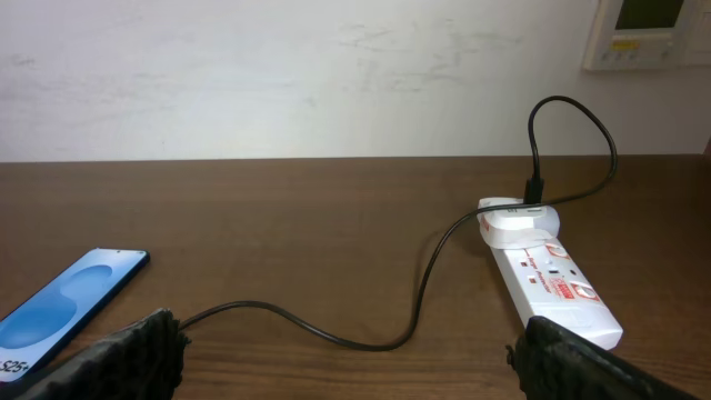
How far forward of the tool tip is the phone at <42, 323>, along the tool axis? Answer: The axial distance from the jaws to the phone at <42, 323> is 16.2 cm.
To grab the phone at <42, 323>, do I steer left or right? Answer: To center on the phone at <42, 323>, the arm must translate left.
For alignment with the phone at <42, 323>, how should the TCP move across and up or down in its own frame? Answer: To line the gripper up with the phone at <42, 323> in its own frame, it should move 26.8 cm to the left and 15.5 cm down.
